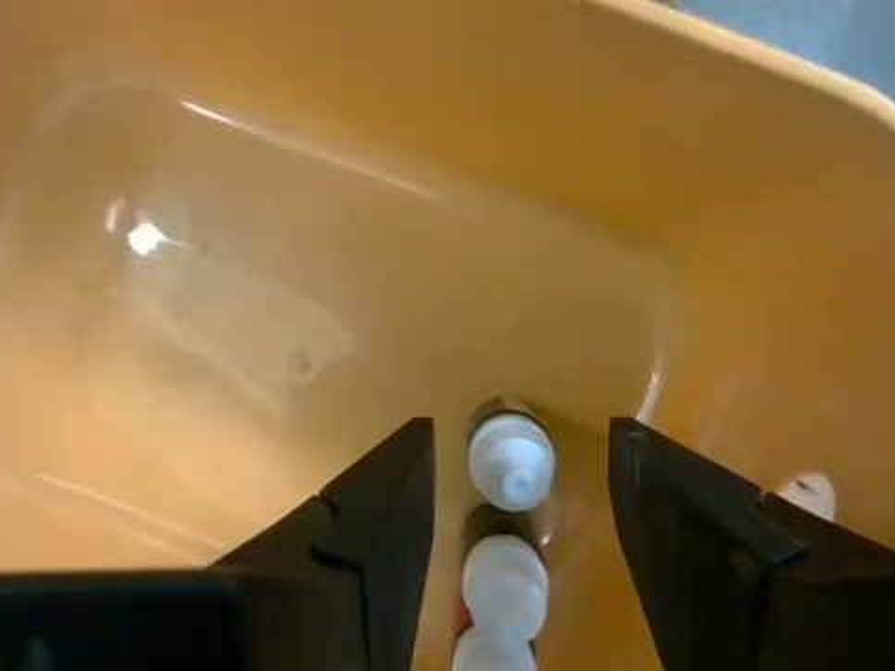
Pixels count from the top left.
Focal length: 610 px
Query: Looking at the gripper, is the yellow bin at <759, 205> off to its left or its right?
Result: Right
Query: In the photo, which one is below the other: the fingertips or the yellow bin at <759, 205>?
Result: The fingertips
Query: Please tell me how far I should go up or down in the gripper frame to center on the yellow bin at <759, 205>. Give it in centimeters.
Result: 4.0 centimeters up
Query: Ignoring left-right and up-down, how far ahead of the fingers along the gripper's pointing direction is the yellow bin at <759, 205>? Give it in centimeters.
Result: About 1.5 centimeters
